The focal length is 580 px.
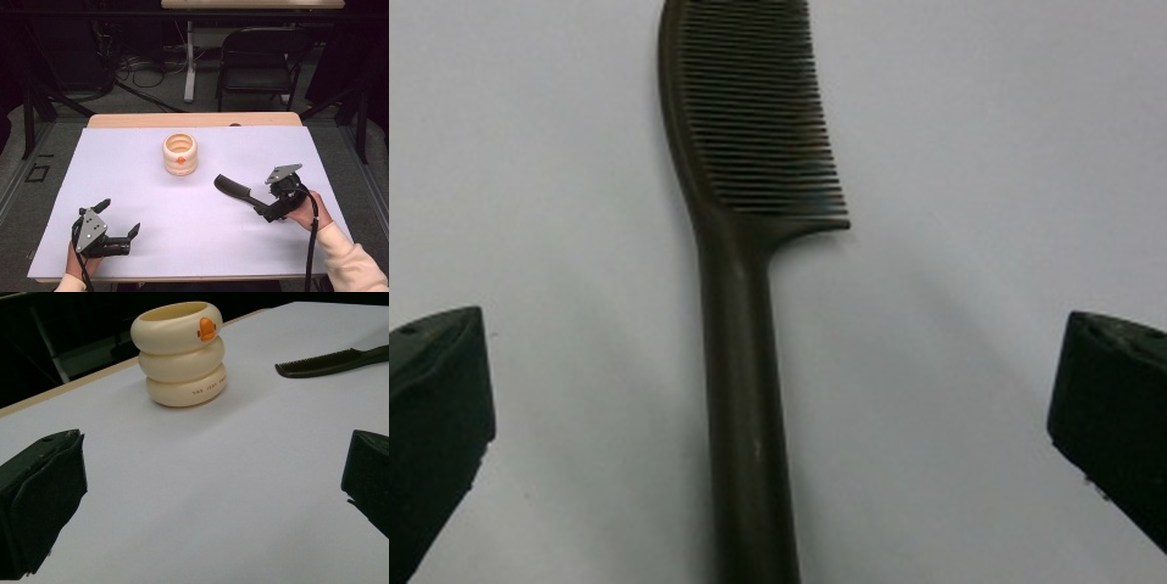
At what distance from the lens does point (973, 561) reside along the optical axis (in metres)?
0.15

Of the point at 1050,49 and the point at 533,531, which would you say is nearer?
the point at 533,531

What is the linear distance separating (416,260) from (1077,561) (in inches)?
7.66

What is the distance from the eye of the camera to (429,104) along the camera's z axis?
6.47 inches

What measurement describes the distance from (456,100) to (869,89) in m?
0.13

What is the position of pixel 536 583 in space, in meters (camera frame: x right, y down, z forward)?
(-0.057, 0.069, 0.132)

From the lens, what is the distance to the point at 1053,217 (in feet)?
0.63

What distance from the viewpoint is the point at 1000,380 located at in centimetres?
17.2

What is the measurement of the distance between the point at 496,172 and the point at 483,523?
96mm

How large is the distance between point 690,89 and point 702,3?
0.04 m

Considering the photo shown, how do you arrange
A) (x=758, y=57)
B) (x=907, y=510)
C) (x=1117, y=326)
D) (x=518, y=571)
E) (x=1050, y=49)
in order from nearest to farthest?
(x=1117, y=326)
(x=518, y=571)
(x=907, y=510)
(x=758, y=57)
(x=1050, y=49)

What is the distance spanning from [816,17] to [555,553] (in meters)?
0.18

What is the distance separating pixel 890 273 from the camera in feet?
0.58

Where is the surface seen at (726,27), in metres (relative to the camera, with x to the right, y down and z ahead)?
(-0.017, -0.085, 0.186)

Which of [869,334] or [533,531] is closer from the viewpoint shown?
[533,531]

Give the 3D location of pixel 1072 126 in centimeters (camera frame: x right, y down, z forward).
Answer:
(9.9, -5.6, 20.6)

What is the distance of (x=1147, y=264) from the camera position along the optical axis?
0.19 meters

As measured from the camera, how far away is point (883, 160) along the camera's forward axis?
0.615ft

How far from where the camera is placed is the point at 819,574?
14.5 cm

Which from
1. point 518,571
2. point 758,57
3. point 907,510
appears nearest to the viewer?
point 518,571

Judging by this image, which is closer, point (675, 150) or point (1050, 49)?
point (675, 150)

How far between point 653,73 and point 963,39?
0.360 feet

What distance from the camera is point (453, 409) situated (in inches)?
2.82
